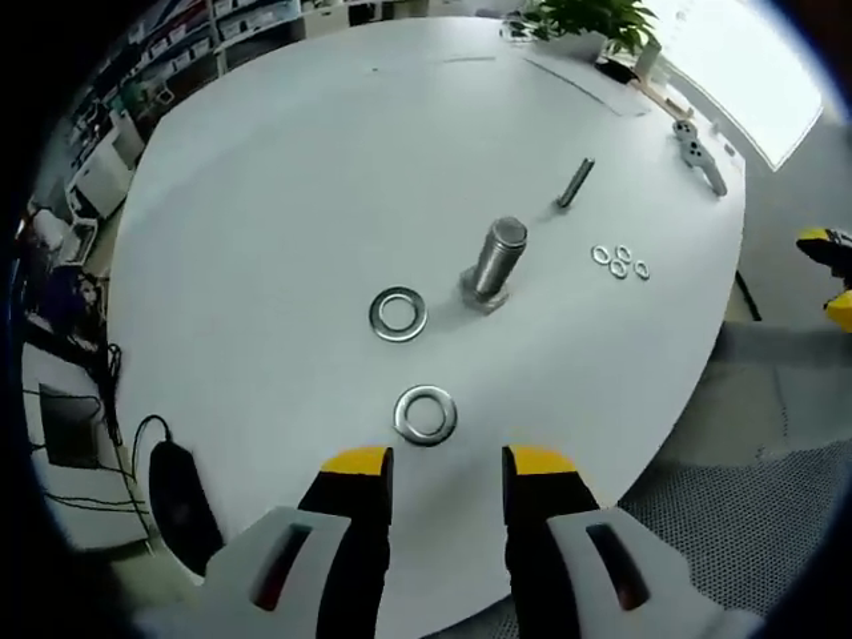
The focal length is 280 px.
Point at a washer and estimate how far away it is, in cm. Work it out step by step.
Pixel: (389, 333)
Endpoints: (377, 335), (418, 294)
Span in the image = √((418 − 377)² + (335 − 294)²) = 58 px
Real span ≈ 3.6 cm
Distance = focal length × real span ÷ span in the image = 280 × 3.6 ÷ 58 = 17.4 cm
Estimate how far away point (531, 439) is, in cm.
15.6
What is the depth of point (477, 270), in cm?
15.3
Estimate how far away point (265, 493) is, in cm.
12.9
